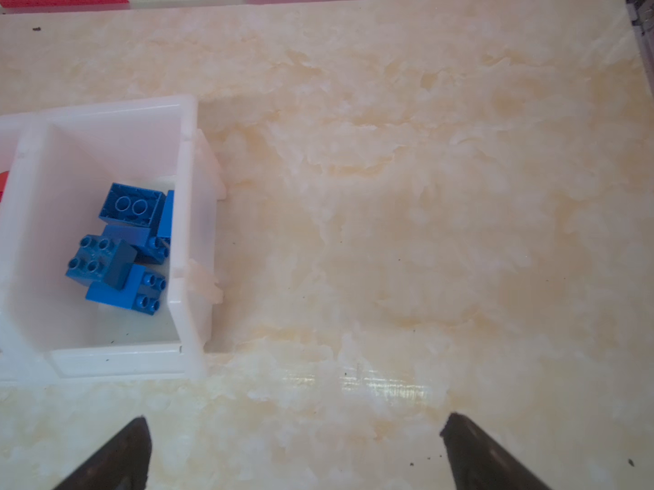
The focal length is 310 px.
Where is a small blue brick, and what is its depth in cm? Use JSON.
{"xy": [137, 297], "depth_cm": 22.6}
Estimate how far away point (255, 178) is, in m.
0.283
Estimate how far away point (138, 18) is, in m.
0.362
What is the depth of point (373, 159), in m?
0.277
